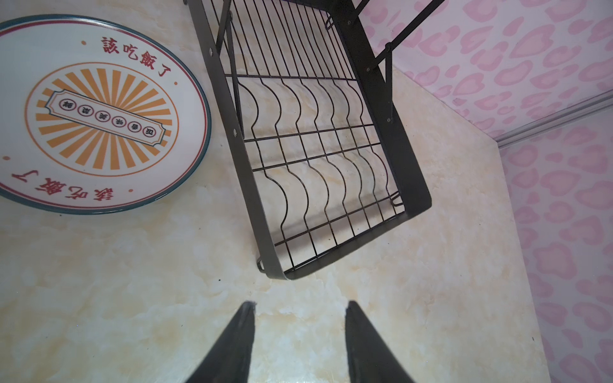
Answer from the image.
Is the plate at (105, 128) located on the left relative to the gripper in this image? yes
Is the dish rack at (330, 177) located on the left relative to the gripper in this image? no
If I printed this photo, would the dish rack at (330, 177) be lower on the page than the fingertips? no
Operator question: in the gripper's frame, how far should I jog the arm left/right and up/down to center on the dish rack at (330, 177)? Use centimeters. right: 5.0, then down: 4.9
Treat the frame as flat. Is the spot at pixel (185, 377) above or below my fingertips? below
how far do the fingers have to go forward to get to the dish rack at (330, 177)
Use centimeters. 25.3
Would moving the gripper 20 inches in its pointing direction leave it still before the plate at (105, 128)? no
